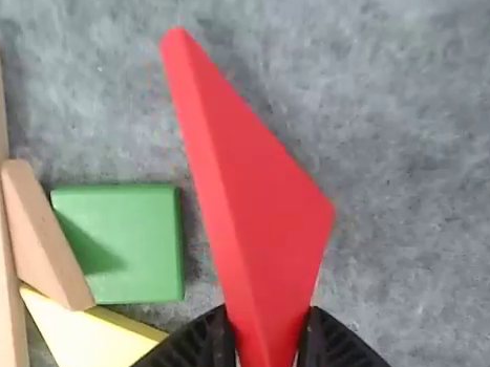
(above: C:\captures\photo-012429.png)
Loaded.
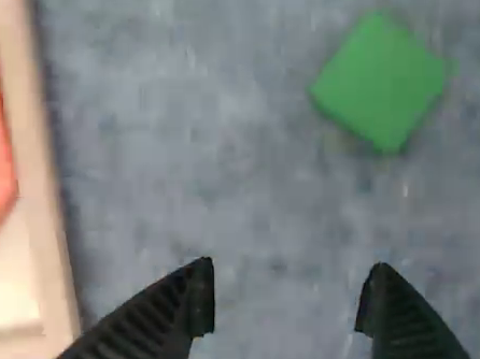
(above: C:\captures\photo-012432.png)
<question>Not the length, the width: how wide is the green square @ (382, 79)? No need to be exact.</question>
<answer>About 4 cm across.</answer>
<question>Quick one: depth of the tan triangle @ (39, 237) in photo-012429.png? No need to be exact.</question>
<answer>Around 13 cm.</answer>
